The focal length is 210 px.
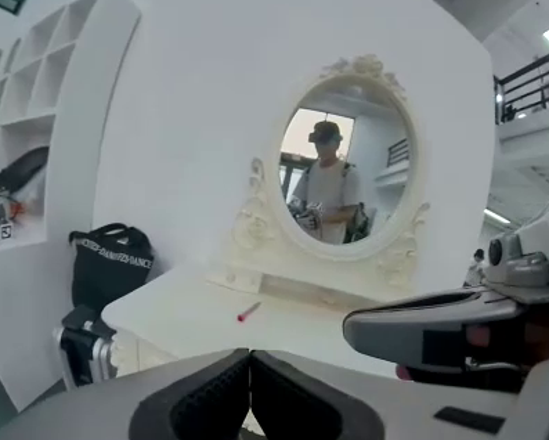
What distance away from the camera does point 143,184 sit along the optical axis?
761mm

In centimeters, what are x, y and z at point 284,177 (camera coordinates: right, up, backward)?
(3.5, 14.7, -73.0)

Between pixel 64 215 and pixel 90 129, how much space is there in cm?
39.1

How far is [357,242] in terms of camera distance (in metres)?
0.71

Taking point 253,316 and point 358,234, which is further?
point 358,234

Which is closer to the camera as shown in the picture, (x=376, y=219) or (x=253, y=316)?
(x=253, y=316)

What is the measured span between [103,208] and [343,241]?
1046mm

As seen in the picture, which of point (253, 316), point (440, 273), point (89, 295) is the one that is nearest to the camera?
point (253, 316)

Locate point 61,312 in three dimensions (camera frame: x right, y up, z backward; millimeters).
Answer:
(-962, -393, -599)

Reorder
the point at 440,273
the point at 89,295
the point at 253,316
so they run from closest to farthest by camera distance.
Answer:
the point at 253,316 < the point at 89,295 < the point at 440,273

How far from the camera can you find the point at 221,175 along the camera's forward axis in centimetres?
72.3

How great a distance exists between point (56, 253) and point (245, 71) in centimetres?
105.1

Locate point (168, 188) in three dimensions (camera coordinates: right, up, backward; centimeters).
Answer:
(-41.1, 13.1, -75.1)

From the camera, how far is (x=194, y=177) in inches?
29.00

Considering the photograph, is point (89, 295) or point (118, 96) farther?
point (118, 96)

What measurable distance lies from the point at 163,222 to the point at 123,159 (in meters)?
0.34

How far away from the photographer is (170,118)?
733mm

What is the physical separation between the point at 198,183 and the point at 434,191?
2.787 ft

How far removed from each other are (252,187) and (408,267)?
61.7cm

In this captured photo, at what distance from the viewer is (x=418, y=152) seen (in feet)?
2.13

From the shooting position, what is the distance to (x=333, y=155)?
717 millimetres

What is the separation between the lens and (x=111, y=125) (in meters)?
0.76

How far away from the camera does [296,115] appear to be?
2.310ft
